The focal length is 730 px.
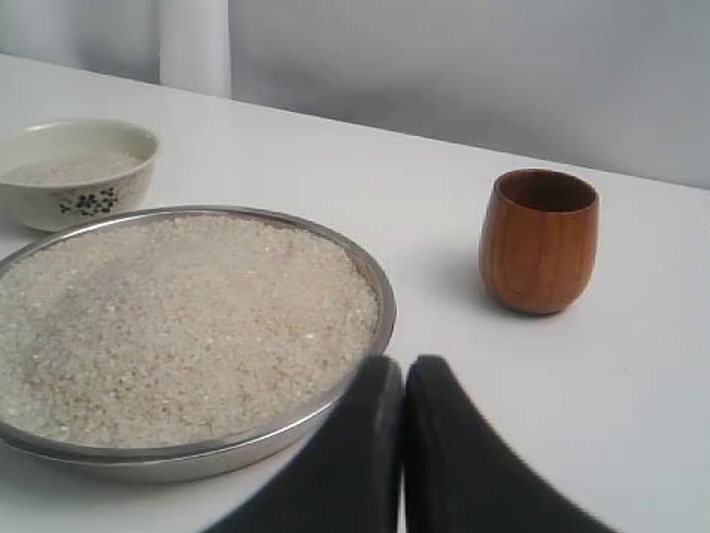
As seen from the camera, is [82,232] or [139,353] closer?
[139,353]

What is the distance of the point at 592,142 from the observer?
0.728m

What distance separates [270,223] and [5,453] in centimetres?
21.0

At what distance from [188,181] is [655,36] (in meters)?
0.436

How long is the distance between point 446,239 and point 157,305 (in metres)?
0.229

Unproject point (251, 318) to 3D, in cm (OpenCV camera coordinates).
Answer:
(-5.7, 2.8, 40.7)

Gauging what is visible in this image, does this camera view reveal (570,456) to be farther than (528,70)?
No

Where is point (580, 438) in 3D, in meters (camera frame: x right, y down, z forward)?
(0.117, 0.088, 0.378)

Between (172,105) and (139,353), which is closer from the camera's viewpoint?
(139,353)

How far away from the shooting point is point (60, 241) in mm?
473

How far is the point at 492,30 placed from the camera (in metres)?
0.716

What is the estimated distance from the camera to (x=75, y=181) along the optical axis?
1.771ft

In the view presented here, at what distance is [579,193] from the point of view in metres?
0.467

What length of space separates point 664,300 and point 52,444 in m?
0.380

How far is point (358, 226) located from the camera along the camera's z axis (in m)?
0.563

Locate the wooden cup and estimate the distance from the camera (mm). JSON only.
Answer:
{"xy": [537, 241], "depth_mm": 430}

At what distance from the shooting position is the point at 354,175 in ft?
2.098

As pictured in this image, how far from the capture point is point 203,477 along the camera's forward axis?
1.136 feet
